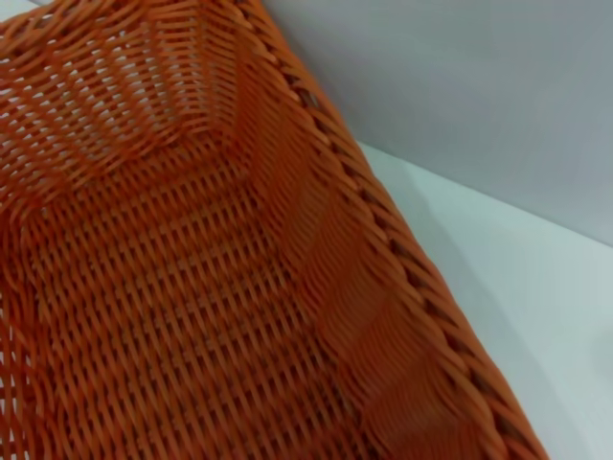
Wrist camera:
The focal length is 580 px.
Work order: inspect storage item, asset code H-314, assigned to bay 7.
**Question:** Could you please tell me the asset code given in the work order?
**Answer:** Asset code H-314

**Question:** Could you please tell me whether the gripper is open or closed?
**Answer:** No gripper is visible in the photo, so I can't tell.

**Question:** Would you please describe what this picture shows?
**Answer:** It shows a close view looking down into an empty orange-brown woven basket on a pale surface, next to a plain light-coloured upright surface.

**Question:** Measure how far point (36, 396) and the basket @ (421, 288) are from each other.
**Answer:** 183 mm.

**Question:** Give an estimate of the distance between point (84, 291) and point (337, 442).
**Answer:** 143 mm.

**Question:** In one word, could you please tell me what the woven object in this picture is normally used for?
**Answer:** Storage

